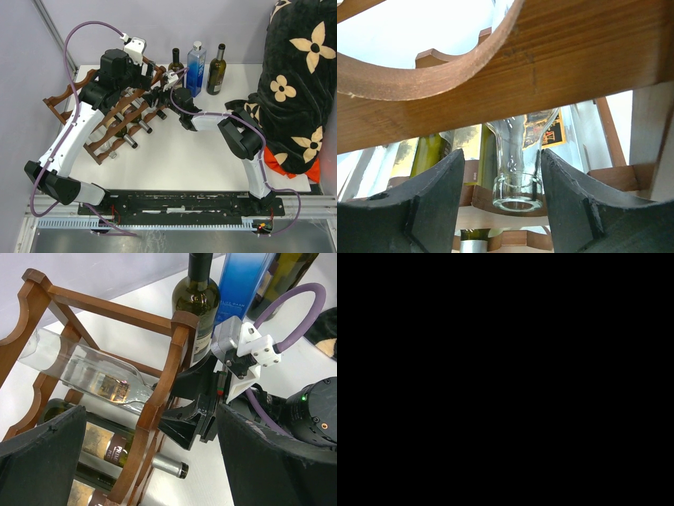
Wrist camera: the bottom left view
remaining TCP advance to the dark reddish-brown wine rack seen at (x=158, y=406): 46 millimeters
